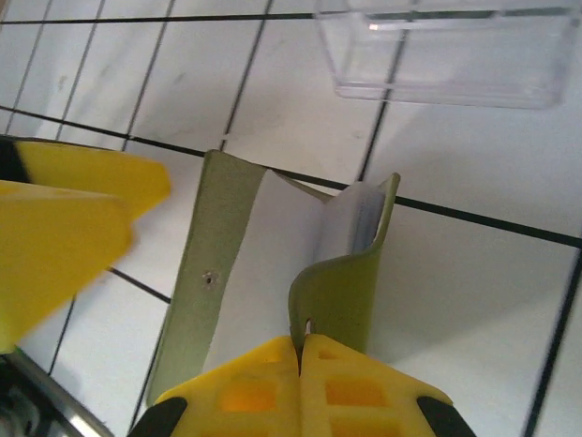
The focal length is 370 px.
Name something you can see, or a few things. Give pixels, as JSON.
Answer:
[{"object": "pale credit card", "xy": [262, 274]}, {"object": "card holder", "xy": [346, 298]}]

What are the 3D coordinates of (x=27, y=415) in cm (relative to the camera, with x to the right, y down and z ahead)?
(-20.2, 15.2, 28.0)

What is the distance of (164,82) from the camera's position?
0.28m

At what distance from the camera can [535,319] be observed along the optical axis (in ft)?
0.49

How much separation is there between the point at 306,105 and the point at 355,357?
17.2 cm

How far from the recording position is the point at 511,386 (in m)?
0.15

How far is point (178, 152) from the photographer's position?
0.26 m

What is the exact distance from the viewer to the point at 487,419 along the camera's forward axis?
0.495 feet

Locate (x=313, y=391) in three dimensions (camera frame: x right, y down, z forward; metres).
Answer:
(0.004, 0.030, 0.065)

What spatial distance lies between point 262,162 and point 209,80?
0.08 metres

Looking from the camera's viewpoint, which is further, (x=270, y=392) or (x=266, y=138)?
(x=266, y=138)

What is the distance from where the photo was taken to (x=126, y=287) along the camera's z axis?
26.5cm

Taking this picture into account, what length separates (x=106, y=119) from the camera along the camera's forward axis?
12.30 inches

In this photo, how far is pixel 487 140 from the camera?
17.0 cm

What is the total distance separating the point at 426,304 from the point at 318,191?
0.08 meters

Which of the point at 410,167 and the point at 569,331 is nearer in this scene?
the point at 569,331

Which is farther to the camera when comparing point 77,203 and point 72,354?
point 72,354

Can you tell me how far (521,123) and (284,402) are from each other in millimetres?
164
